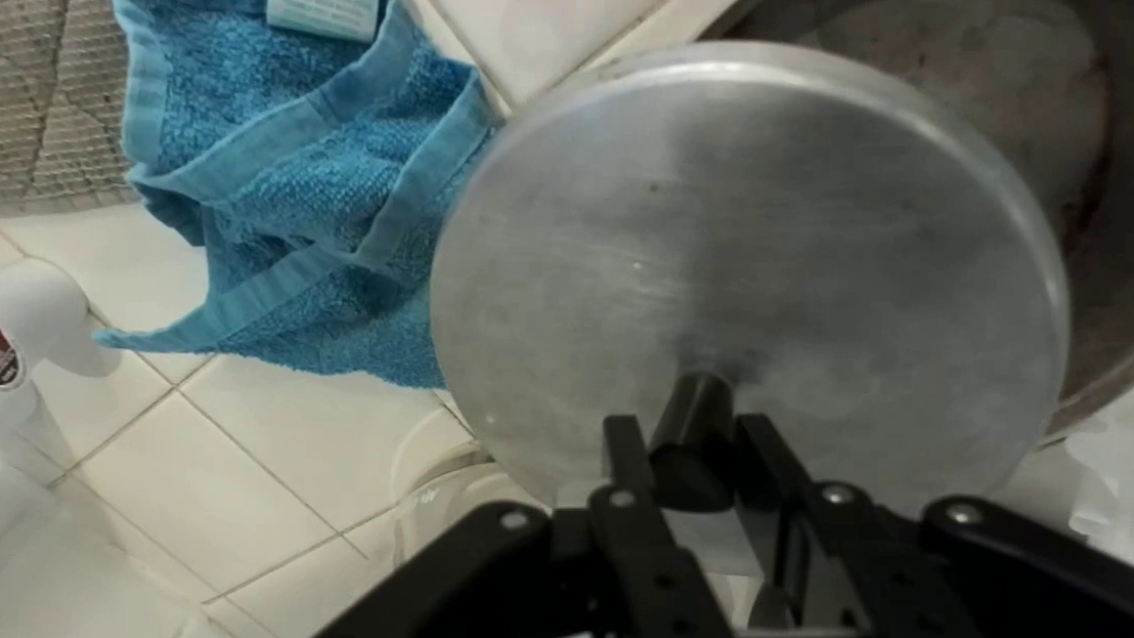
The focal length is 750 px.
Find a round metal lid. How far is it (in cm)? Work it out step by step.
Position in the image: (745, 246)
Edge pixels: (432, 271), (1068, 280)
Apparent size = sqrt((1068 - 432)^2 + (280 - 271)^2) = 636 px
Physical size: about 13.8 cm
Depth = focal length * physical size / apparent size = 750 * 13.8 / 636 = 16.3 cm
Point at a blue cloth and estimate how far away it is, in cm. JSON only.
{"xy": [306, 206], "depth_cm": 23.2}
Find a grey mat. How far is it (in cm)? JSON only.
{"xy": [19, 103], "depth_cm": 28.0}
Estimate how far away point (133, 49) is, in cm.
20.9
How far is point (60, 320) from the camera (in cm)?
32.9
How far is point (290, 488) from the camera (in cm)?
39.0
